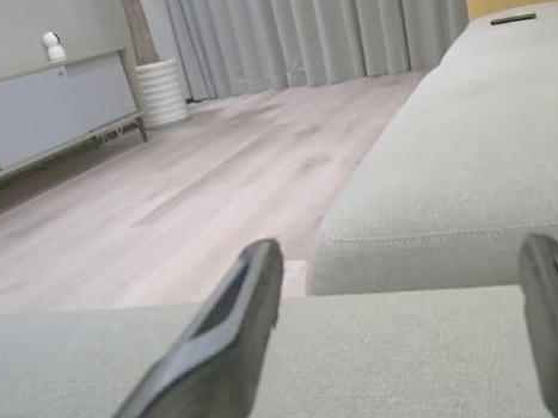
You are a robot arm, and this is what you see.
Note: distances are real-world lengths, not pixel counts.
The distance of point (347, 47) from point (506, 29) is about 2.14 m.
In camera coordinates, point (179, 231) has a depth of 1.85 m.
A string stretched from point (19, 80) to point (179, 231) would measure 1.21 m.
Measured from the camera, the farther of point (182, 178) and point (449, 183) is point (182, 178).
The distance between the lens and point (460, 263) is 0.59 m.
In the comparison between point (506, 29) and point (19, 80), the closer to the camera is point (506, 29).
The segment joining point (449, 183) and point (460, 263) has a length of 0.11 m.
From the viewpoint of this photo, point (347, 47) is 3.84 m away.
